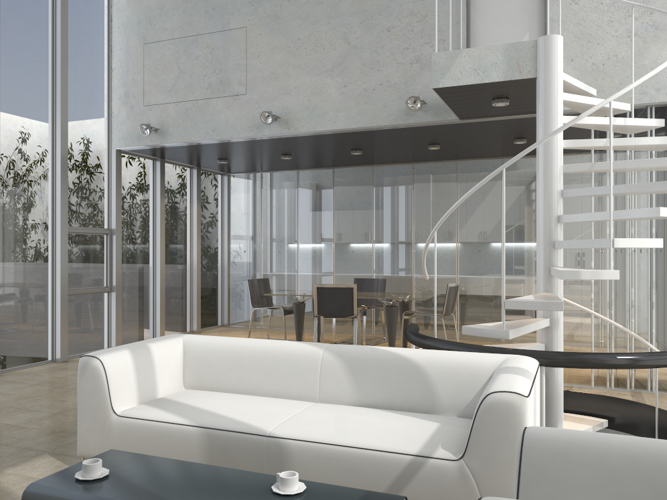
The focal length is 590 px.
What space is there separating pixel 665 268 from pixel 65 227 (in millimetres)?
6548

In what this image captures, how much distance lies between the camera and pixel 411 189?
9.18m

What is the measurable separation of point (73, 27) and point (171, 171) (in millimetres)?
2484

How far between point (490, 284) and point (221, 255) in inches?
183

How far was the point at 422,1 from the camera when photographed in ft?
20.8

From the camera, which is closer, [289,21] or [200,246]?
[289,21]

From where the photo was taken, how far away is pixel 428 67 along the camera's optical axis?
6.31m

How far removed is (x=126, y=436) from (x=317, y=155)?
5721 millimetres

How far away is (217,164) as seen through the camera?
30.6ft

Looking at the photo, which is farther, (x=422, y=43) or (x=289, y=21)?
(x=289, y=21)

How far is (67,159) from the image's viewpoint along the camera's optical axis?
7149 millimetres

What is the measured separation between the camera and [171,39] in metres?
7.57

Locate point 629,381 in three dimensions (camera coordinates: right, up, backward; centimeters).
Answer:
(280, -125, -562)

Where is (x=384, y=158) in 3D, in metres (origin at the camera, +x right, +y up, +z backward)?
(0.75, 1.35, -8.74)

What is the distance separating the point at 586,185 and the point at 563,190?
13.3 feet

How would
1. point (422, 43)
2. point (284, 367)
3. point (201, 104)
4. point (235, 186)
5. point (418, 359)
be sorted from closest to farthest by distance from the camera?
1. point (418, 359)
2. point (284, 367)
3. point (422, 43)
4. point (201, 104)
5. point (235, 186)

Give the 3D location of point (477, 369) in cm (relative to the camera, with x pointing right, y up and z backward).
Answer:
(82, -68, -338)

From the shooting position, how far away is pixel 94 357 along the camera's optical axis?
3530 millimetres

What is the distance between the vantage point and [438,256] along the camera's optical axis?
905 cm

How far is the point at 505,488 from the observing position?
2612 millimetres

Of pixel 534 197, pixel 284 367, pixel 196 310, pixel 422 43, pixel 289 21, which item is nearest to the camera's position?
pixel 284 367

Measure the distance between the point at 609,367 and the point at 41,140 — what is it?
6408 mm
